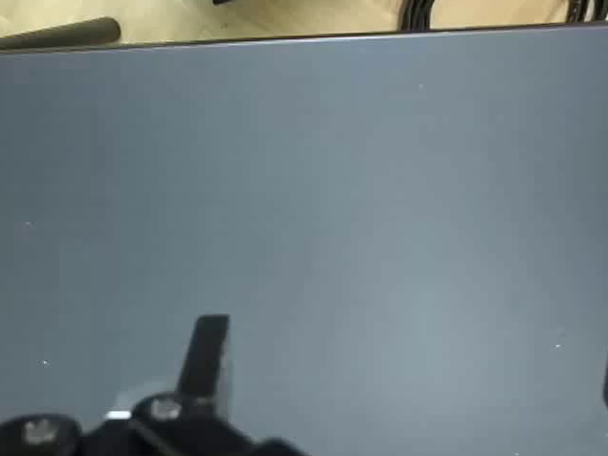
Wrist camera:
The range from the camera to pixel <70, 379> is 0.539 m.
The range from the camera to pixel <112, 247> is 0.497 m.
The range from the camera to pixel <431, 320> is 0.500 m.
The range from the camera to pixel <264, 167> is 0.469 m.
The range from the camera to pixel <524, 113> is 0.446 m.
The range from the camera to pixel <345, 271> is 0.492 m.
